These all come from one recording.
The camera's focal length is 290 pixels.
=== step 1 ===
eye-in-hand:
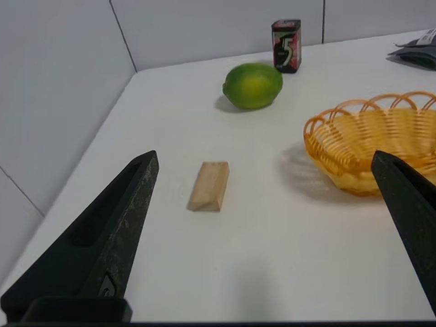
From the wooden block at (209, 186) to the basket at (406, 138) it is 8.6 inches.
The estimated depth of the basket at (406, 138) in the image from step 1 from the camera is 11.8 inches.
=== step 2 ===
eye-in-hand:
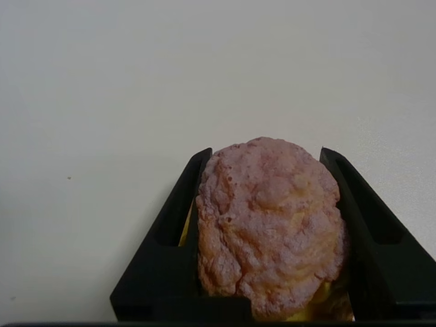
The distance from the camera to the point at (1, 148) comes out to 6.2 inches.
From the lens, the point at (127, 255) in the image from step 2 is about 5.2 inches away.
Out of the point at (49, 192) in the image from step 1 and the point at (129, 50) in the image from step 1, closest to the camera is the point at (49, 192) in the image from step 1.
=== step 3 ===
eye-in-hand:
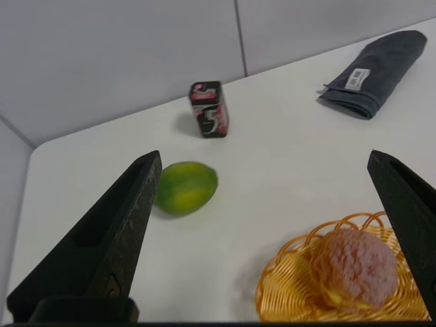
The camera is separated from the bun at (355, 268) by 9.1 inches.
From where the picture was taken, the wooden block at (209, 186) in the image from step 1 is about 12.1 inches away.
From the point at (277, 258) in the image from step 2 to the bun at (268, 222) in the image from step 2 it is 0.4 inches.
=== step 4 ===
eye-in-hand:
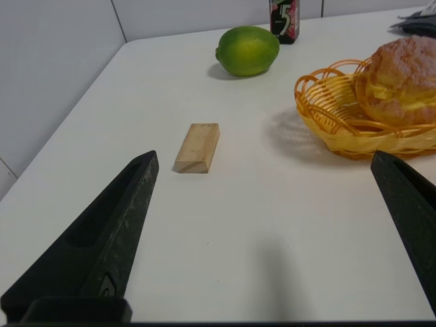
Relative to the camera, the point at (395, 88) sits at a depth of 8.7 inches.
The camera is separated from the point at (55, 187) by 12.0 inches.
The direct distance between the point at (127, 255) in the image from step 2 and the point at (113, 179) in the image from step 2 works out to 1.5 inches.
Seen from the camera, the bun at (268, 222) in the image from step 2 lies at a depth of 3.4 inches.
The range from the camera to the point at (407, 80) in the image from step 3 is 18.0 inches.
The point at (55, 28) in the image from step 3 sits 16.3 inches from the camera.
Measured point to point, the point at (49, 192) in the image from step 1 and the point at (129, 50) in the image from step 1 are 14.6 inches apart.
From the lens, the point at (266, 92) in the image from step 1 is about 15.9 inches away.
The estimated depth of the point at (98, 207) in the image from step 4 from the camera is 3.6 inches.
